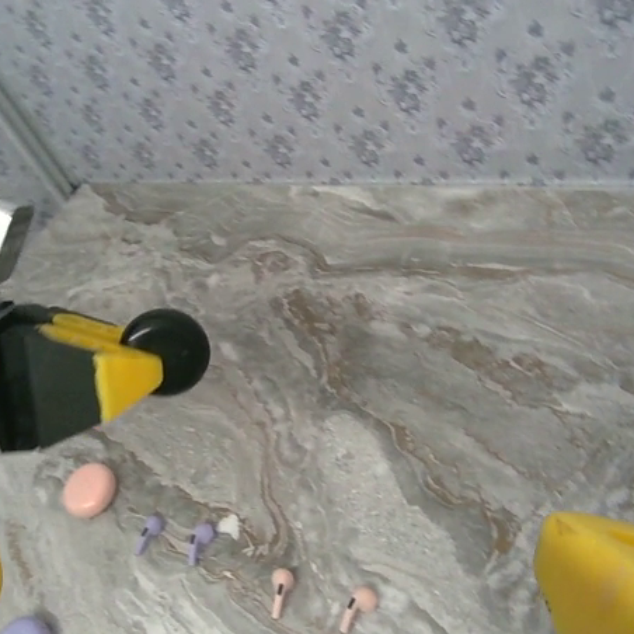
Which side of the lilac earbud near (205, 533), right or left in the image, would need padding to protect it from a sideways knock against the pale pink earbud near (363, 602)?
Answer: right
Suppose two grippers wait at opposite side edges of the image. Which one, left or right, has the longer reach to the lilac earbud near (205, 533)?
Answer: right
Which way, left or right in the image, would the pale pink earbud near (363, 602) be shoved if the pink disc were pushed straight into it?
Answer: right
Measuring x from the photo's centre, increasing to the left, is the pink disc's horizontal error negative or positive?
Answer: positive
